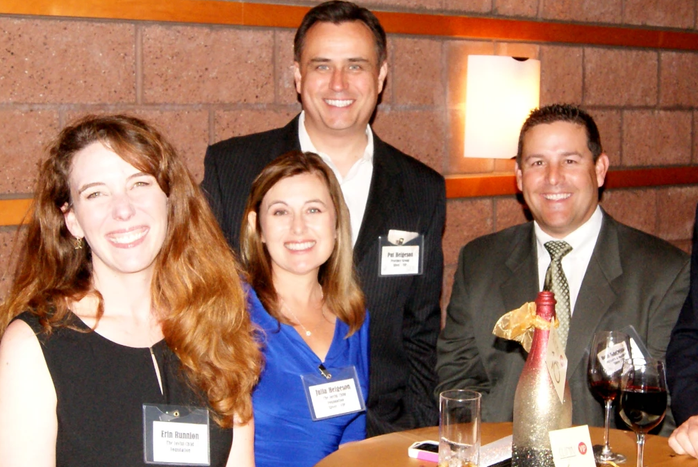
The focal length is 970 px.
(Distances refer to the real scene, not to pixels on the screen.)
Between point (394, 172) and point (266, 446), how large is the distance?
1110mm

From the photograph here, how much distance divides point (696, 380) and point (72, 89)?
85.9 inches

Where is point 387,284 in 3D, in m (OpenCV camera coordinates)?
(0.13, 0.17, 3.21)

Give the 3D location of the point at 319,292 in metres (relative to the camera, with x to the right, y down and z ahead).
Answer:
(-0.09, 0.18, 2.90)

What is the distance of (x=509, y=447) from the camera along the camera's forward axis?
228 cm

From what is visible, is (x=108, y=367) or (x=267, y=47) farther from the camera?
(x=267, y=47)

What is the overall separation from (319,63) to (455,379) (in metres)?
1.13

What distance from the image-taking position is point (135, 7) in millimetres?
3365

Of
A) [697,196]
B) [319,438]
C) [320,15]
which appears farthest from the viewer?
[697,196]

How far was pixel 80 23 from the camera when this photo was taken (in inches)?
129

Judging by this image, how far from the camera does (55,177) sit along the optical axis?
2204 mm

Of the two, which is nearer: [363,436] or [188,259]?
[188,259]

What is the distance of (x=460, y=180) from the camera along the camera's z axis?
427 cm

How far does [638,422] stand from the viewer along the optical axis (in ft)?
6.26

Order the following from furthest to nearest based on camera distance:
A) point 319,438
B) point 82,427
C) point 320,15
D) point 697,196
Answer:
point 697,196
point 320,15
point 319,438
point 82,427

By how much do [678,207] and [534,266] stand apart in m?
2.29

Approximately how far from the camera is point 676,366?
2711 millimetres

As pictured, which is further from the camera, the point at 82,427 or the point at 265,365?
the point at 265,365

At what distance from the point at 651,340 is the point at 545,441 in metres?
1.21

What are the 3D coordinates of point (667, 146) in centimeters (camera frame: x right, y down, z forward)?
(168, -46, 504)

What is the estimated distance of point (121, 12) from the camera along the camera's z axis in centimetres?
334

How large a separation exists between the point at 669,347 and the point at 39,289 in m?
1.74

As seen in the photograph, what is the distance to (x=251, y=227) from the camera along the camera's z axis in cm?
285
